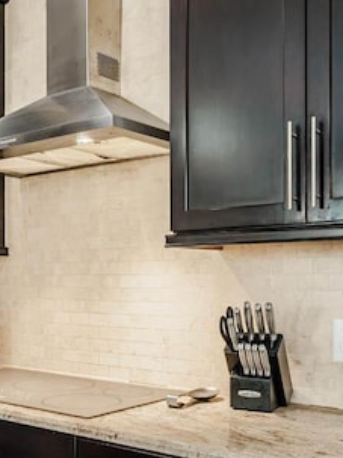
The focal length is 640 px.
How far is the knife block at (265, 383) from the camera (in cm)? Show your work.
Edges: (257, 335), (257, 412)
Real span ≈ 22.3 cm
Apparent span = 412 − 335 = 77 px
Depth = focal length × real span / apparent span = 640 × 22.3 / 77 = 185.4 cm
